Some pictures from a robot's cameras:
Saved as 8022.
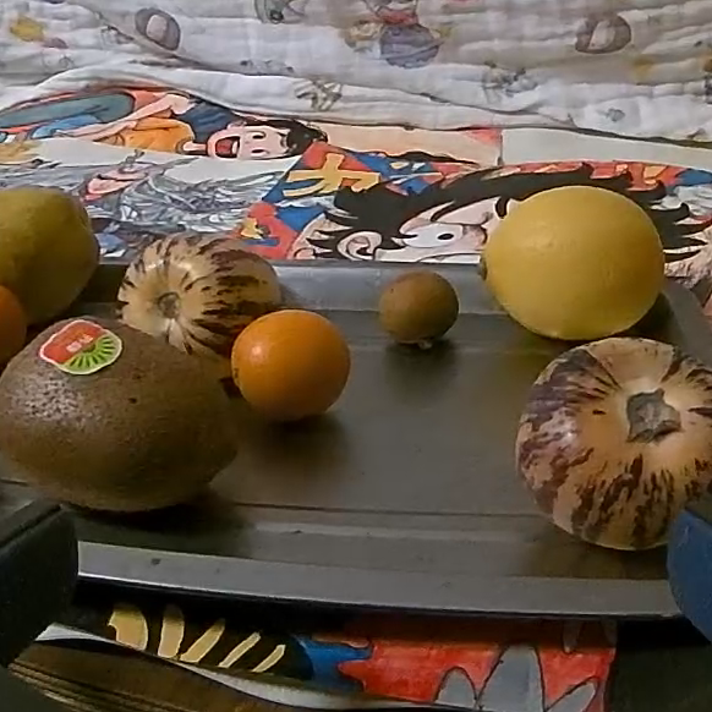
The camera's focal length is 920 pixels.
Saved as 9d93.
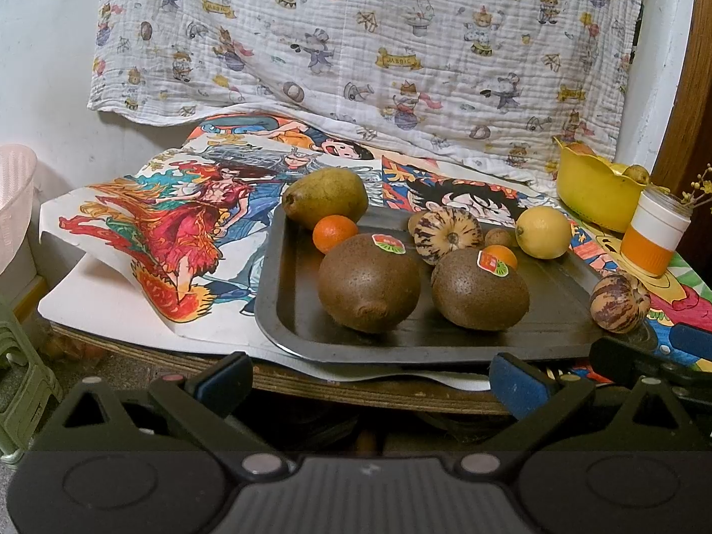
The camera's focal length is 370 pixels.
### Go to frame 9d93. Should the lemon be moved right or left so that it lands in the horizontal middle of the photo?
left

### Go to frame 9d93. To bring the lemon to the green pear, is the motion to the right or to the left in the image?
left

